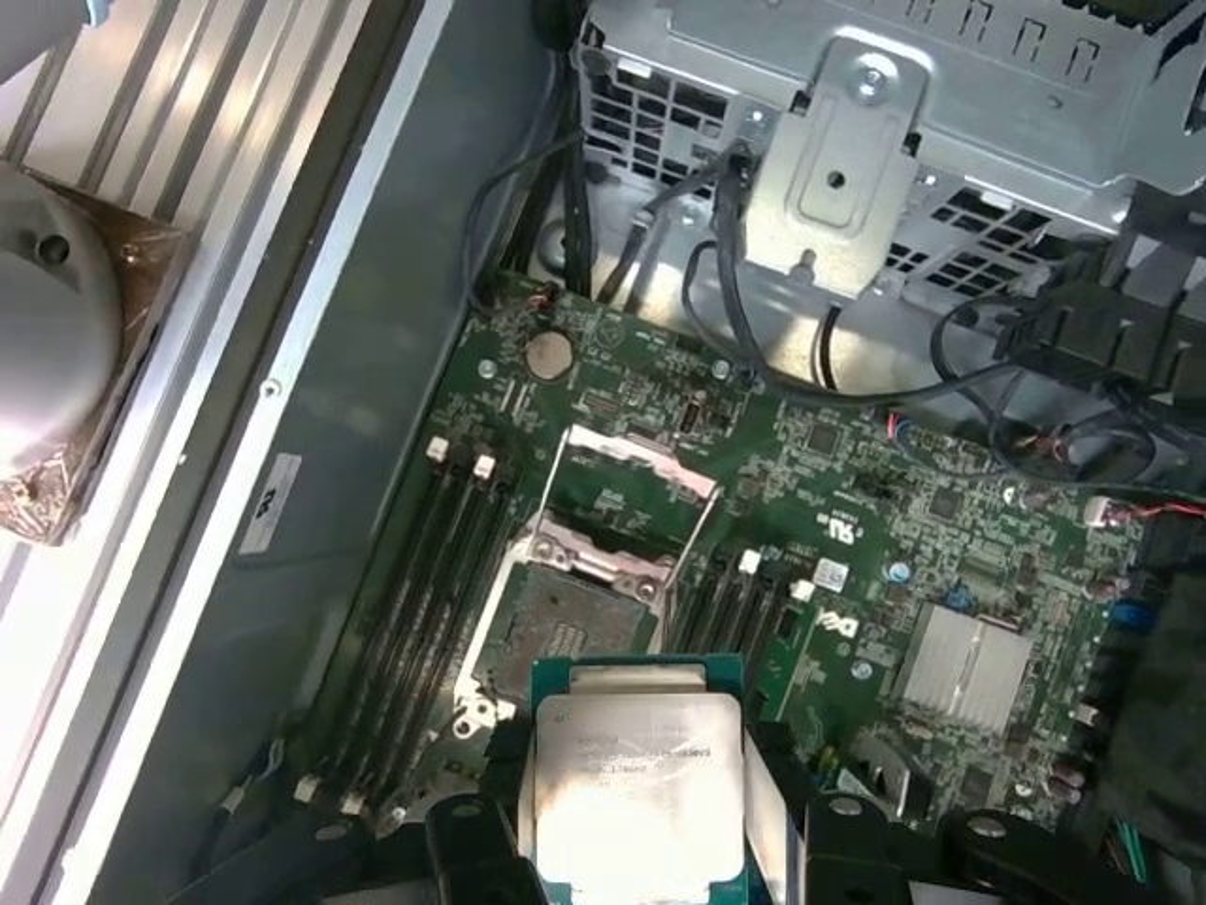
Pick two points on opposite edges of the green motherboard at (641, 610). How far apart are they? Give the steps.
Real size ≈ 29.7 cm
Opposite edges: (389, 520), (1052, 759)
Size in the image = √((1052 − 389)² + (759 − 520)²) = 705 px
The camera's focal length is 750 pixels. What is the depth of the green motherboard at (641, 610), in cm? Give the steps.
Distance = focal length × real size ÷ size in the image = 750 × 29.7 ÷ 705 = 31.6 cm
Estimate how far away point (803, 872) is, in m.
0.099
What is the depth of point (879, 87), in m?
0.247
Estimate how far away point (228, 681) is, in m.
0.233
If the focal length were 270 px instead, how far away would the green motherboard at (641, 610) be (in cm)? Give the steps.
Distance = focal length × real size ÷ size in the image = 270 × 29.7 ÷ 705 = 11.4 cm
